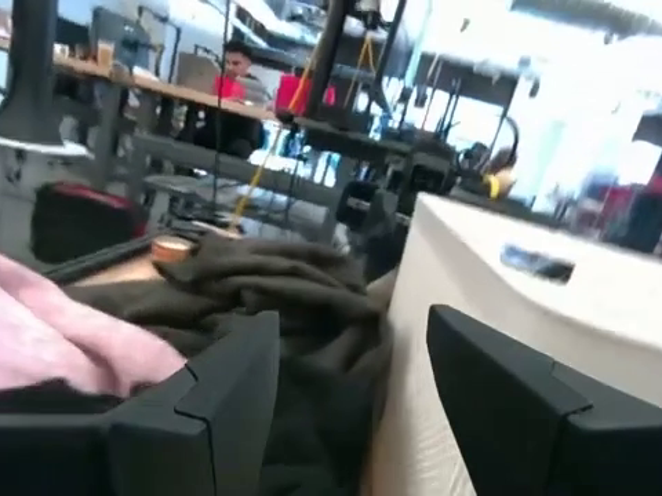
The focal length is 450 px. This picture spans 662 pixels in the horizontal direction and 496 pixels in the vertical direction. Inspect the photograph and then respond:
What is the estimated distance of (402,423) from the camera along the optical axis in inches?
11.38

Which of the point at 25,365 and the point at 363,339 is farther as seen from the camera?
the point at 363,339

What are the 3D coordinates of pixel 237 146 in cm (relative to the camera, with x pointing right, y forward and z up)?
(-63.4, 300.4, 68.5)

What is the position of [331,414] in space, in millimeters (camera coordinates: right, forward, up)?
(0, 299, -112)

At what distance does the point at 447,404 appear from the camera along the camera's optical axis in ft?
0.31

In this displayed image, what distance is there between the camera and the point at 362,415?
309 millimetres

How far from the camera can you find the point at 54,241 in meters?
2.33

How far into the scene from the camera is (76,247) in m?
2.32

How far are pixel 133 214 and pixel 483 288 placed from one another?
7.865 ft

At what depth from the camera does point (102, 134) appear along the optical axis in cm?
300.5

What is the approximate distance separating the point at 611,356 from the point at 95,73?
11.093 feet

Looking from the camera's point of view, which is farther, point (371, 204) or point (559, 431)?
point (371, 204)

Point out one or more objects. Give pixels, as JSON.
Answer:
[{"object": "person", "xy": [237, 64]}]

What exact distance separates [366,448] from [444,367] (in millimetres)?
246

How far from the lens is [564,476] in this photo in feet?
0.19

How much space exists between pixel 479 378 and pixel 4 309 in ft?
0.94

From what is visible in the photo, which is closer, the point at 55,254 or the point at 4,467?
the point at 4,467

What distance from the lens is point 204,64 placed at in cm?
318.4
